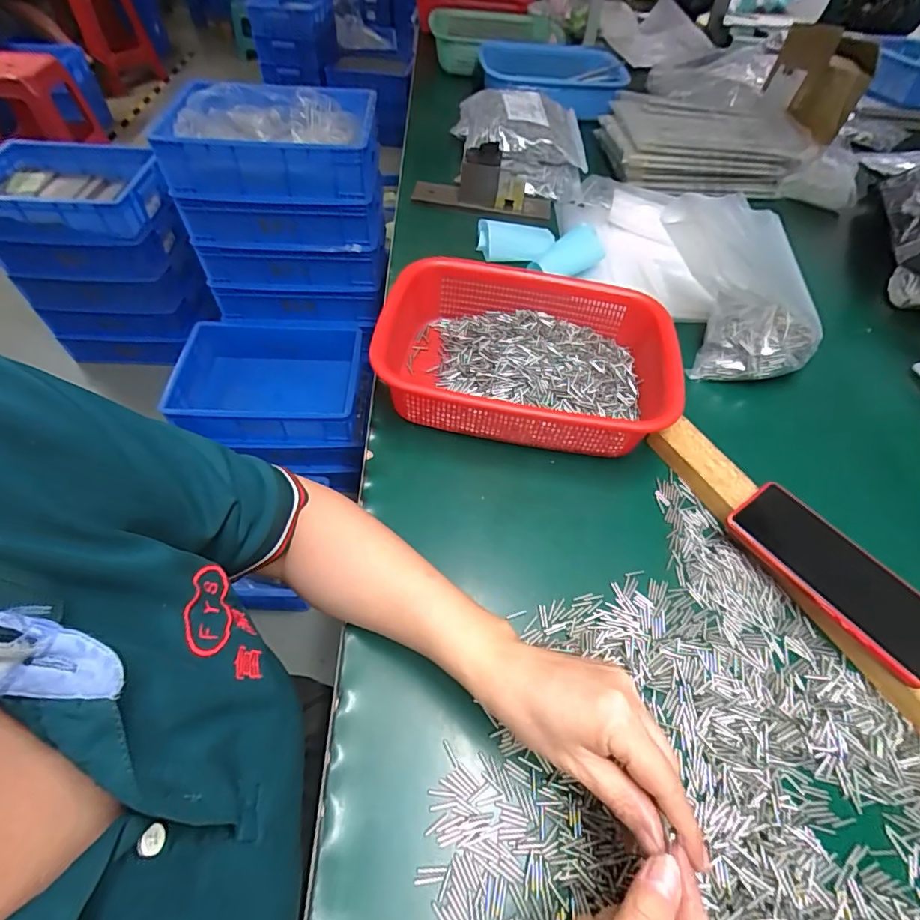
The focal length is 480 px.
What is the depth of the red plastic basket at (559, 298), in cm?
50.2
